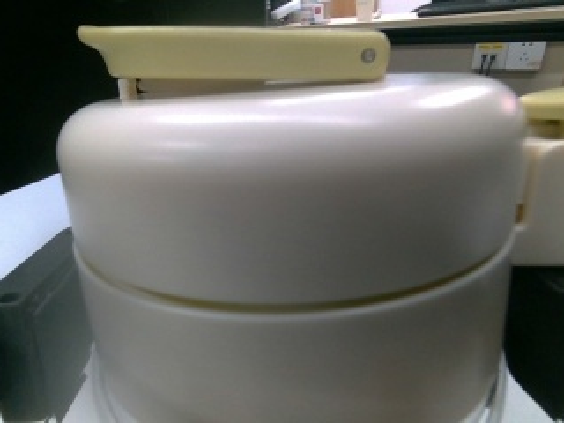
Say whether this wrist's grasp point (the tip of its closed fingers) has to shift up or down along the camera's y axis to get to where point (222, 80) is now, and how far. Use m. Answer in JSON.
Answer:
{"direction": "up", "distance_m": 0.026}

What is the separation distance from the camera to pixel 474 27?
3.773ft

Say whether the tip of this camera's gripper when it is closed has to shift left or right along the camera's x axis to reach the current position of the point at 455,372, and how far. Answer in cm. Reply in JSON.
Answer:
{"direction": "right", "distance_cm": 2.8}

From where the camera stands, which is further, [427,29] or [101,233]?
[427,29]

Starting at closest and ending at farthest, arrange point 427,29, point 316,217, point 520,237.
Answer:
point 316,217 < point 520,237 < point 427,29

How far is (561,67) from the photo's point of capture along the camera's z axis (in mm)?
1124

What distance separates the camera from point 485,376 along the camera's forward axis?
0.07 m

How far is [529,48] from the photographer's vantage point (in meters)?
1.12

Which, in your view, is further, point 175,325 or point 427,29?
point 427,29

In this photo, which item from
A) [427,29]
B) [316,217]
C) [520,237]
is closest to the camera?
[316,217]

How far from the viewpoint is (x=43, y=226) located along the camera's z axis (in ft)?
1.00

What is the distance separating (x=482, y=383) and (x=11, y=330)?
78 millimetres

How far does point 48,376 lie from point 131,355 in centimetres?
1.8

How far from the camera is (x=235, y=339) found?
5.1cm

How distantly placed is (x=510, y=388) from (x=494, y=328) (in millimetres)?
122

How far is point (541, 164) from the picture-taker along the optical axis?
0.204 ft

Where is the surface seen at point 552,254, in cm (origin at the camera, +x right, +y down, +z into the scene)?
(4.5, 0.7, 6.8)

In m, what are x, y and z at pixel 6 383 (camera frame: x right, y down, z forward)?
(-0.046, 0.029, 0.059)

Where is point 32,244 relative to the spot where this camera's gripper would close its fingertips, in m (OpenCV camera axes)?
(-0.193, 0.019, 0.169)

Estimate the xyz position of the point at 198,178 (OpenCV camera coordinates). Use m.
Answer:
(-0.010, -0.004, 0.045)

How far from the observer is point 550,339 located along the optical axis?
71 millimetres

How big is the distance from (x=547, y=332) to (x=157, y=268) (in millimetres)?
67

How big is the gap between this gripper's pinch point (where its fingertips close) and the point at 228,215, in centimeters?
6.7

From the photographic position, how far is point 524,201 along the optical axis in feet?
0.21

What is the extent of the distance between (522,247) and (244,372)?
51 mm

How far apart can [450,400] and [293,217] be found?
4.4cm

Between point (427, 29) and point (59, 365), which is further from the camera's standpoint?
point (427, 29)
